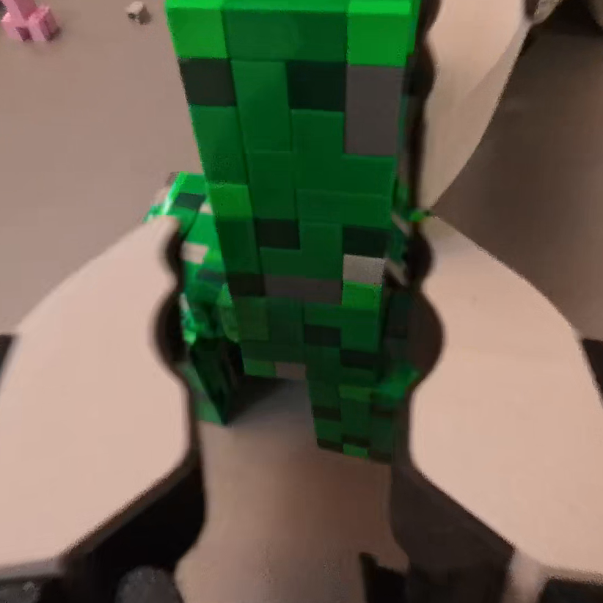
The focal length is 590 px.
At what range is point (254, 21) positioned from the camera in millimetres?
74

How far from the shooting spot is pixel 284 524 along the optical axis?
0.589 feet

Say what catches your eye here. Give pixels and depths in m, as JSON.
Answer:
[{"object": "green brick tower", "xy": [296, 139], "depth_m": 0.088}]

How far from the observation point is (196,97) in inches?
3.33

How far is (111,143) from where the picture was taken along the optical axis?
0.282 meters

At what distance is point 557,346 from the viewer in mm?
91

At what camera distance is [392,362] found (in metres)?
0.151

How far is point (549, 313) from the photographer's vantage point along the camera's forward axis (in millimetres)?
98

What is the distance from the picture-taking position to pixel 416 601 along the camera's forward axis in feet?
0.540
